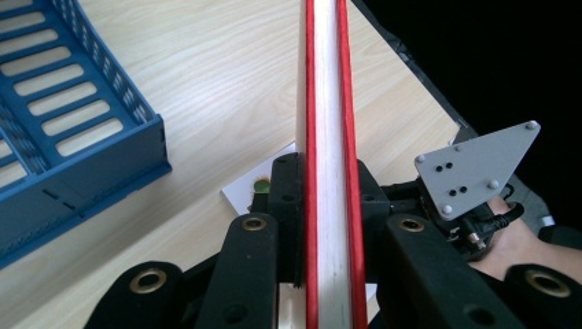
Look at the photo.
From the camera's point of view, which is nearer: the surface at (312, 93) or the surface at (485, 191)? -> the surface at (312, 93)
Let me know the depth of the surface at (474, 187). A rough figure will do. -> 20 cm
From the surface at (551, 220), how far is the surface at (485, 191)? A rough figure will do. -> 143 cm
Which one's further back, the surface at (15, 215) or the surface at (253, 167)? -> the surface at (253, 167)
Find the real distance, not the image one, between the surface at (131, 247) and the surface at (253, 167). A rough figure will do. -> 14 cm
What is the depth value of the surface at (551, 220)? A rough figure will do. -> 123 cm
What is the distance between the camera and the surface at (131, 247)? A rough figure will do. -> 26 cm
Please compute the straight-line distance between the surface at (312, 93) and the surface at (15, 215). A rough figure will do. -> 22 cm
